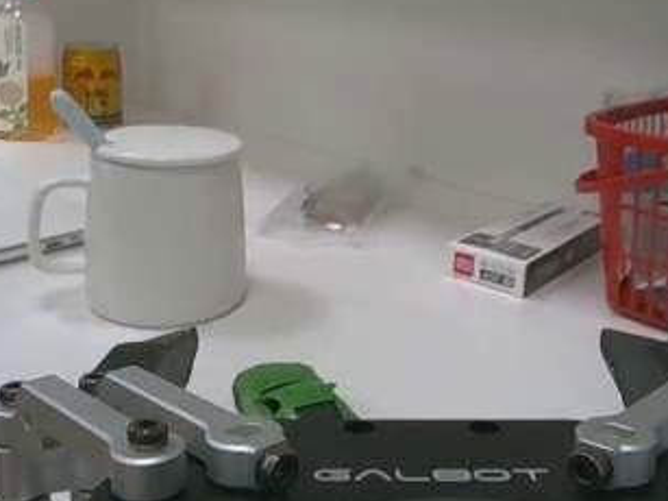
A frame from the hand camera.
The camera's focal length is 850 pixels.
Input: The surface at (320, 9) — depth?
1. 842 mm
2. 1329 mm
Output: 1.
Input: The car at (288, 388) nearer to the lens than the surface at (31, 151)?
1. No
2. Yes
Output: 2.
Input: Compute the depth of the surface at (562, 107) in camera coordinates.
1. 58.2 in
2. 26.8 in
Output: 2.
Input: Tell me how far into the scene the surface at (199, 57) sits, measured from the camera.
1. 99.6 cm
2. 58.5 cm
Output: 1.
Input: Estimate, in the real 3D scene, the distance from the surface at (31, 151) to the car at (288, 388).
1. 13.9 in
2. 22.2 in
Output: 2.
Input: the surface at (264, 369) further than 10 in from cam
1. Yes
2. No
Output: 1.
